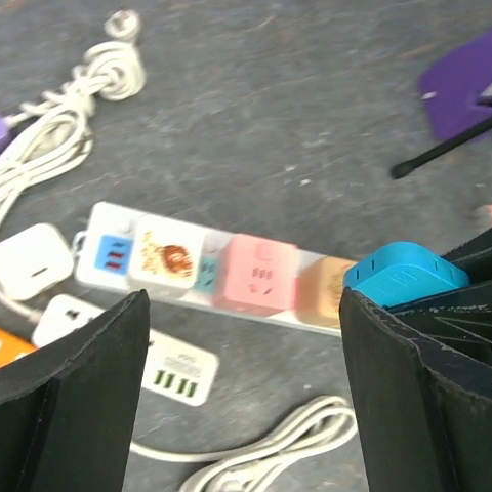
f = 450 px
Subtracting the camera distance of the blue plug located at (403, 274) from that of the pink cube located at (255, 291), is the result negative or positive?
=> positive
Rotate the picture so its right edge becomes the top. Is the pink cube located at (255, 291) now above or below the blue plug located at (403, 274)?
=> below
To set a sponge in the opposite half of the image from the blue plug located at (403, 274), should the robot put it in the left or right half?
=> left
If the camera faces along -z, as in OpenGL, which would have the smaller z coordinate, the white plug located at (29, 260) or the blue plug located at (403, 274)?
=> the white plug
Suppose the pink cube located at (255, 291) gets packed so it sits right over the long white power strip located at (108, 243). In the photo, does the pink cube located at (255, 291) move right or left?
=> left
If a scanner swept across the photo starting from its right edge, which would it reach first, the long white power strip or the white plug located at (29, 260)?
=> the long white power strip
